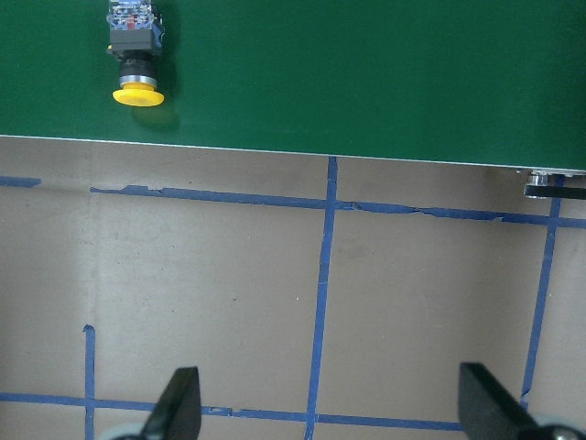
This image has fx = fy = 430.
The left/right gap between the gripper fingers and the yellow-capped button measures 0.14 metres to the left.
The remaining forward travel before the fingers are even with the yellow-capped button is 0.19 metres.
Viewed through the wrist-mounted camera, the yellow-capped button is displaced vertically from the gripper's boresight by 0.14 metres up.
